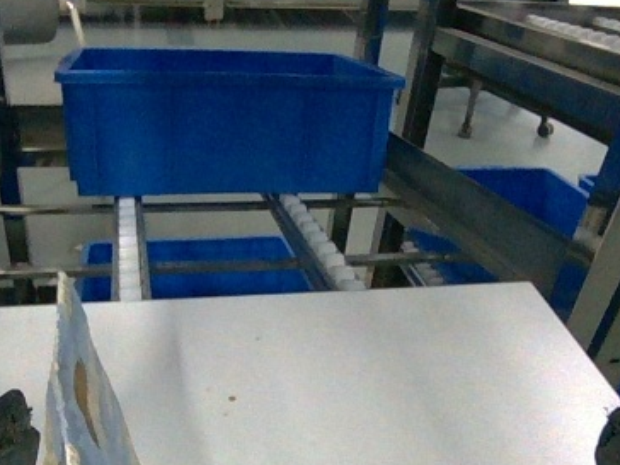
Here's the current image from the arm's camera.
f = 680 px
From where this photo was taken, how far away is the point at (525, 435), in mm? approximately 465 millimeters
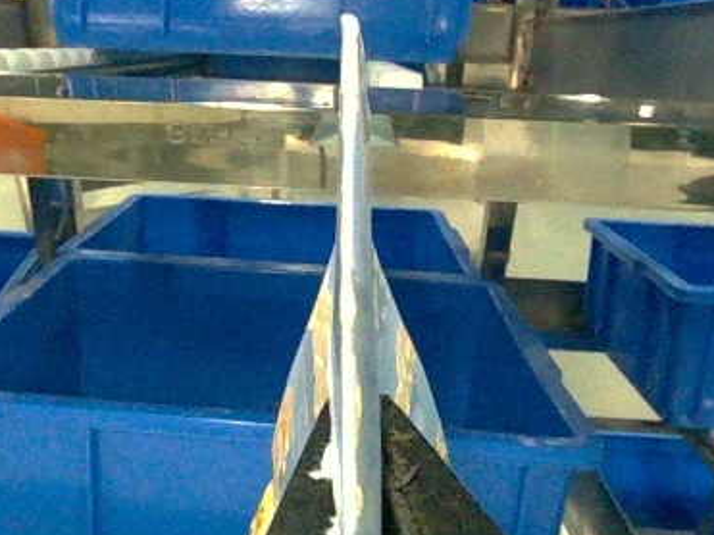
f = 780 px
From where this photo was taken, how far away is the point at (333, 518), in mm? approximately 74 millimeters
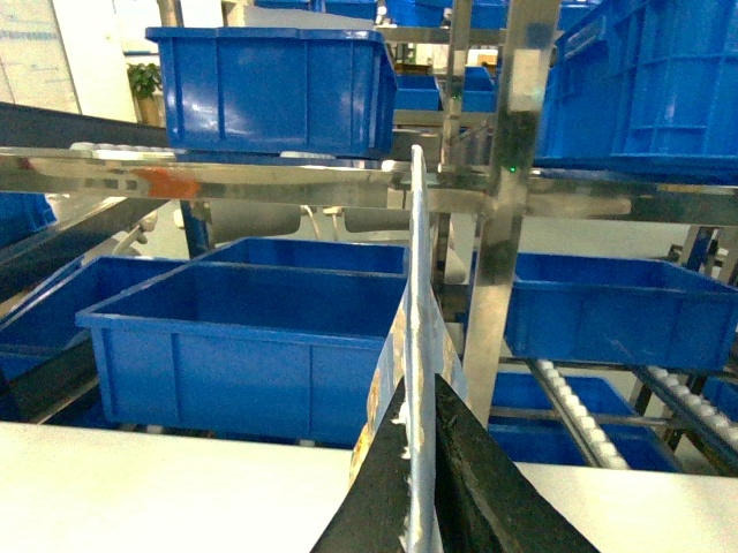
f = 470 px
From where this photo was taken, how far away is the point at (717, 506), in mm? approximately 524 millimeters
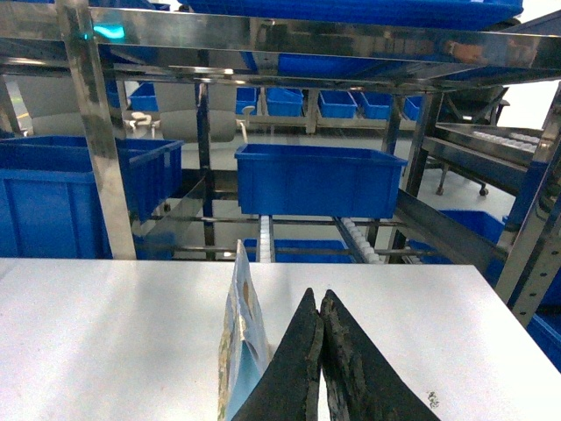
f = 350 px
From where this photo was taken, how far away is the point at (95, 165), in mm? approximately 481 millimeters
